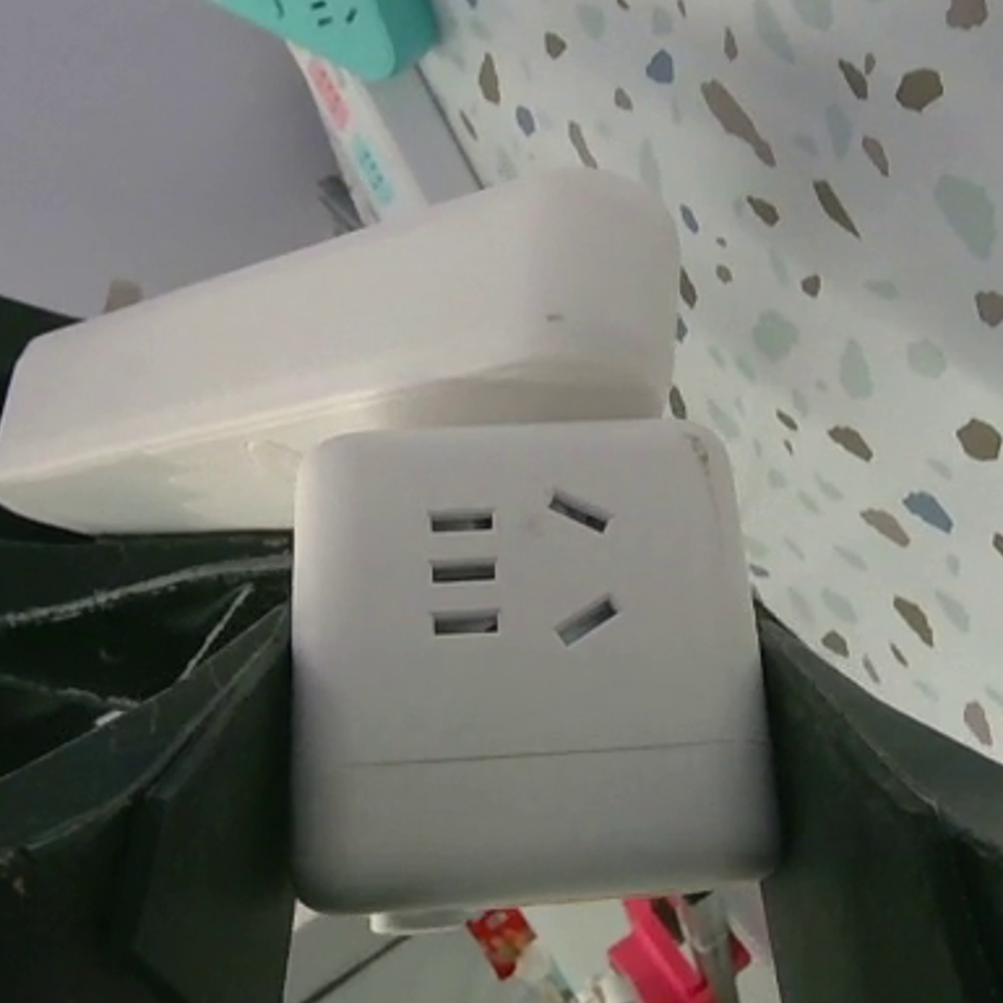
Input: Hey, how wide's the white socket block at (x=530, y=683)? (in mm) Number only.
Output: 53
